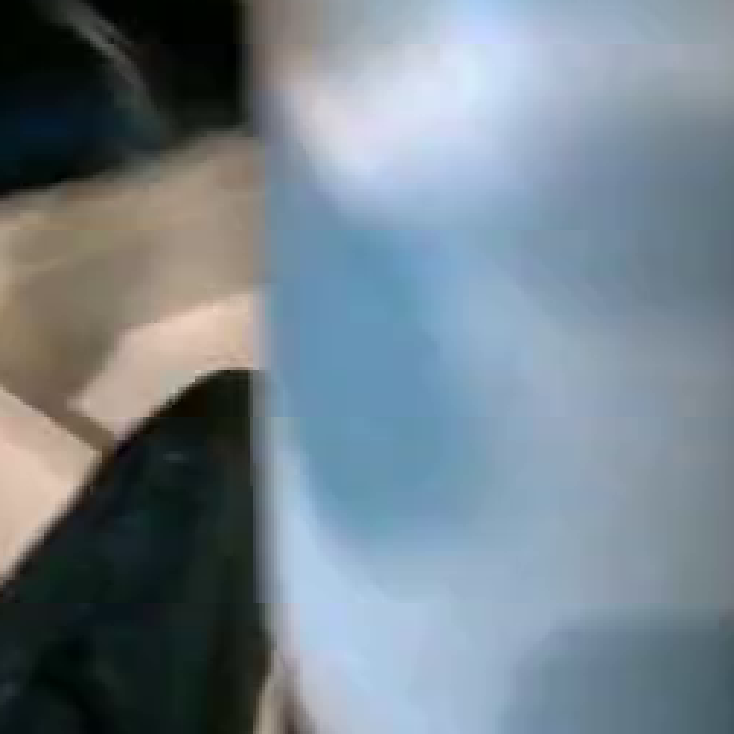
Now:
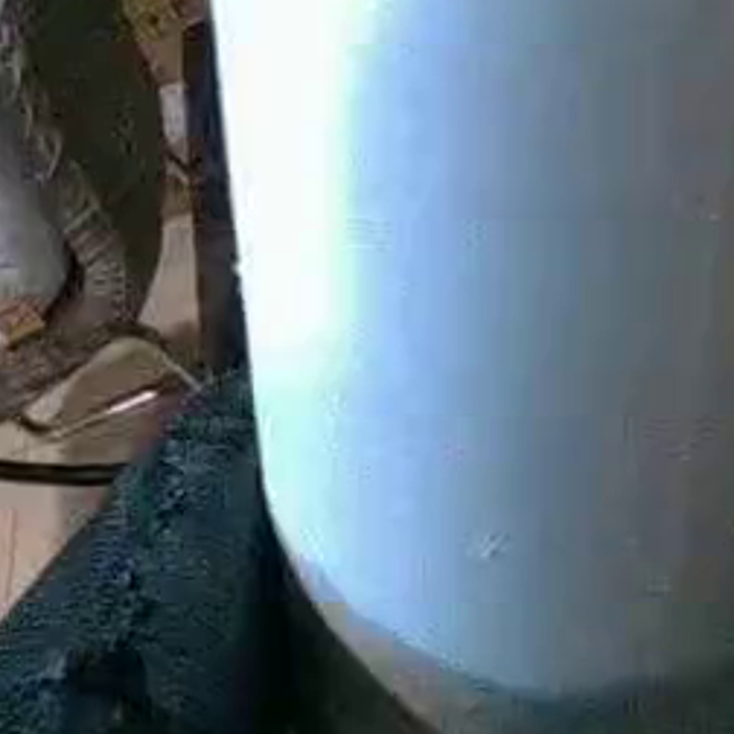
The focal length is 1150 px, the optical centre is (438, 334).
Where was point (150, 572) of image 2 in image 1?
on the gripper
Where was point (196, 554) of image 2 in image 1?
on the gripper
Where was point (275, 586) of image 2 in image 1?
on the gripper
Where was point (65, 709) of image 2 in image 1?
on the gripper
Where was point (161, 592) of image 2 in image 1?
on the gripper
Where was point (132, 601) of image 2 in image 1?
on the gripper
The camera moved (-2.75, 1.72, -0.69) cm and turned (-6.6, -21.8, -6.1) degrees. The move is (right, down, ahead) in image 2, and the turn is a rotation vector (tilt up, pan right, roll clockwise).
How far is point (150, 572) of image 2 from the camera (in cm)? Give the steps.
Match in image 1: it moves with the camera, so can't triangulate
Estimated depth ≈ 7.3 cm
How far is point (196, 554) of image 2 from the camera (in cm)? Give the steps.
Match in image 1: it moves with the camera, so can't triangulate
Estimated depth ≈ 7.5 cm
